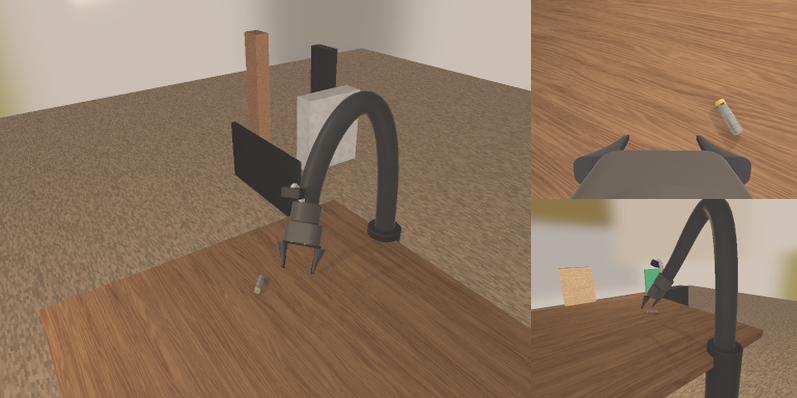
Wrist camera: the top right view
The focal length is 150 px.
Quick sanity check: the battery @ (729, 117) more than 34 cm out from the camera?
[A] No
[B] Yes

[A] No

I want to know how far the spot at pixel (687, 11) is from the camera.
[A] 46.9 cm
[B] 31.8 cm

[B] 31.8 cm

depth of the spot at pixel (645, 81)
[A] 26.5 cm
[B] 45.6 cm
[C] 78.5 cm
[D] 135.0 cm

[A] 26.5 cm

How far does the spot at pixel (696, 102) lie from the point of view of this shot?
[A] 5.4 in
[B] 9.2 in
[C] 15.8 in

[B] 9.2 in

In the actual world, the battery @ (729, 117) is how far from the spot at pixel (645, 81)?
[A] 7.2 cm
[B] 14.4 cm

[B] 14.4 cm

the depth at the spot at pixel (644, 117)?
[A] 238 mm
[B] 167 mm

[A] 238 mm

